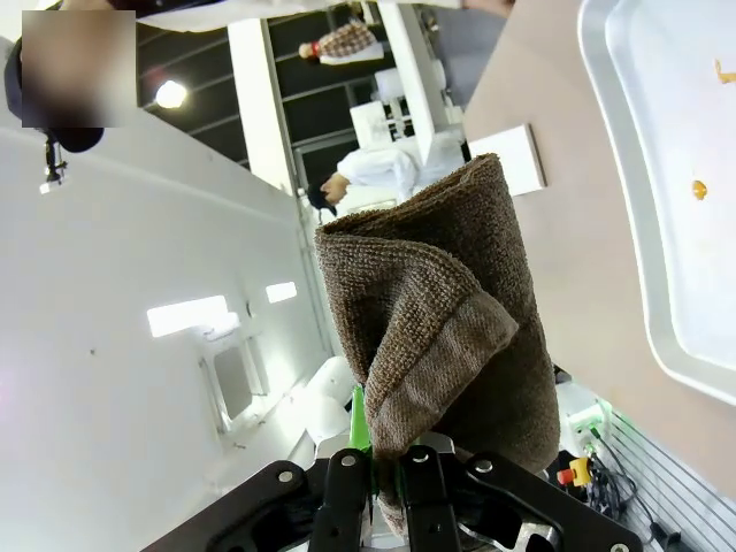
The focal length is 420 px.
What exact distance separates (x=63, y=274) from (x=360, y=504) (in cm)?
220.7

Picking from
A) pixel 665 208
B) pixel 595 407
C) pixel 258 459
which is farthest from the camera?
pixel 258 459

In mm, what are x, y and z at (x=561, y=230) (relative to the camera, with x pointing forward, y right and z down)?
(593, 298, -84)

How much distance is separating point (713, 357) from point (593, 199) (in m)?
0.255

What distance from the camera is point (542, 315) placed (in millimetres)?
786

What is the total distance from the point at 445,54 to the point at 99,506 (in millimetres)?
4659

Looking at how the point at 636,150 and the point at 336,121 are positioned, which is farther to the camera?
the point at 336,121

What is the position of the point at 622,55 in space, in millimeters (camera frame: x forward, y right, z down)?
(300, 240, -216)

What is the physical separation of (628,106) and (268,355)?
4003mm

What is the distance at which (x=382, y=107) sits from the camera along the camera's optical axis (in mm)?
5191

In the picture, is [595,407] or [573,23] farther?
[595,407]

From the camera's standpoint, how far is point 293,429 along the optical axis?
4.085 m

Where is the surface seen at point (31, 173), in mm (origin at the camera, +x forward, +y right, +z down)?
(1543, -1661, -557)

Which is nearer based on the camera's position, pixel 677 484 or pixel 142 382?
pixel 677 484

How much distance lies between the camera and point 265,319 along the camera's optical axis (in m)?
4.173

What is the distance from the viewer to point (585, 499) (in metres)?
0.895

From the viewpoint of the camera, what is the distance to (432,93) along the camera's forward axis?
178.7 centimetres

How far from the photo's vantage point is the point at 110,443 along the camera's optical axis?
172.7 cm

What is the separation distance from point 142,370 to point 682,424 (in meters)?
2.474

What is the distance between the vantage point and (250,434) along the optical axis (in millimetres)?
3189

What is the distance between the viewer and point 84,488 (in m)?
1.442

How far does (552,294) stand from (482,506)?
69.1 centimetres

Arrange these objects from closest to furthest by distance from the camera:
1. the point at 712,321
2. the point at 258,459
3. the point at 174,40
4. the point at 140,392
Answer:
the point at 712,321 < the point at 140,392 < the point at 258,459 < the point at 174,40
